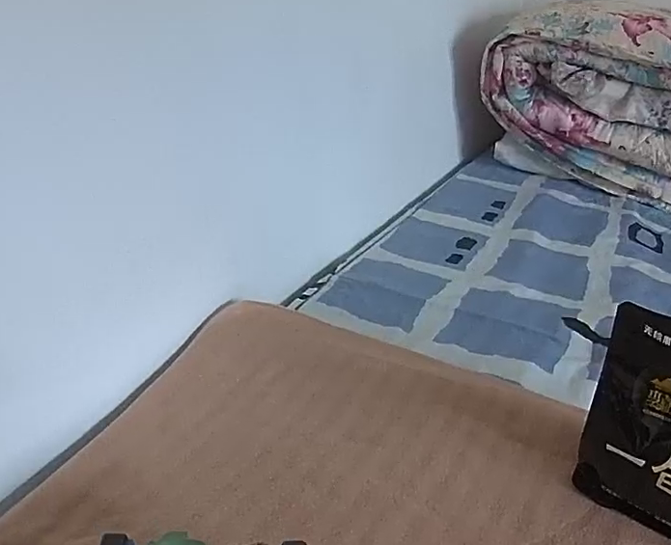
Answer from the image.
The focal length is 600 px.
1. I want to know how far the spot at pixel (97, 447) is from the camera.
42 cm
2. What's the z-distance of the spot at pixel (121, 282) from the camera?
46 cm
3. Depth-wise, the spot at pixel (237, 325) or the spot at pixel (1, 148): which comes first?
The spot at pixel (1, 148)
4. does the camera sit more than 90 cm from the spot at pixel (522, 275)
No
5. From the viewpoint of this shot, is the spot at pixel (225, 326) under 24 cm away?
No
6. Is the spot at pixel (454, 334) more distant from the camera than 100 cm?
No
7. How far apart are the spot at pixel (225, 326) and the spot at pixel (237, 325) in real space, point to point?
1 cm
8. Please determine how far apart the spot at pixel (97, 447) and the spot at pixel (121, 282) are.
14 cm
